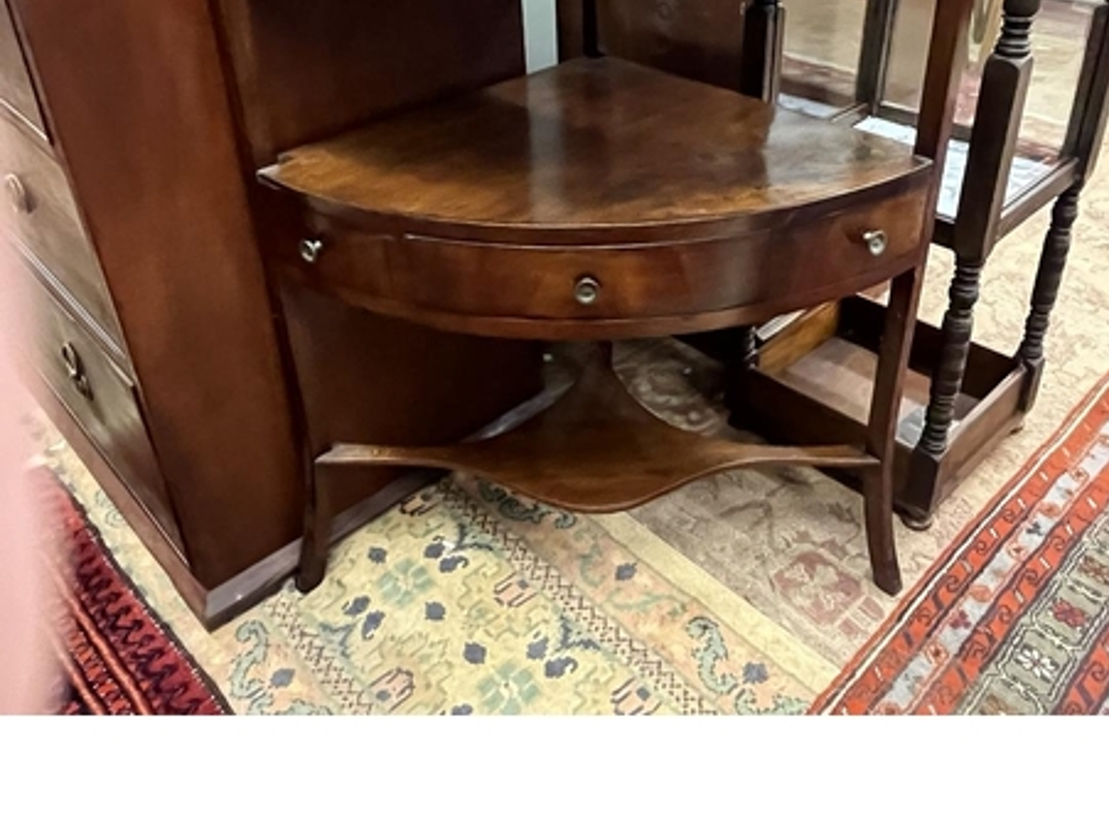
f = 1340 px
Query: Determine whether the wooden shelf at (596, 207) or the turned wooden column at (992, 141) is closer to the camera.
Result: wooden shelf
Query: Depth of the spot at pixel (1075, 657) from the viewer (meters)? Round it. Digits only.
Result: 1.32
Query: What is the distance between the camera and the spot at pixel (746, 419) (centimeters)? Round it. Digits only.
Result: 164
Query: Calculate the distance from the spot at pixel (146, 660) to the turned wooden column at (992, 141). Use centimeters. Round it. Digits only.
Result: 97
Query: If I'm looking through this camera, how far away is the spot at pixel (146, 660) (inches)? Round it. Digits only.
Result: 52
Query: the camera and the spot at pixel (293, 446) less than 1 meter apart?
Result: No
